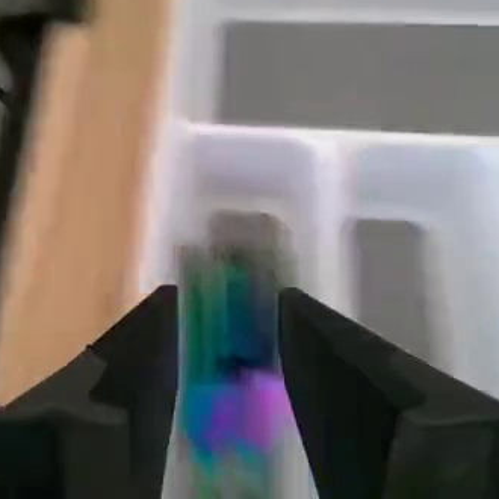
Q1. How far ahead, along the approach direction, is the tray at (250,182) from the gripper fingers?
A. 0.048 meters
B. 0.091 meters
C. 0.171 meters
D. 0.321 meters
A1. B

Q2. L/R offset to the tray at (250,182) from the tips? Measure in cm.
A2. 1.5 centimeters right

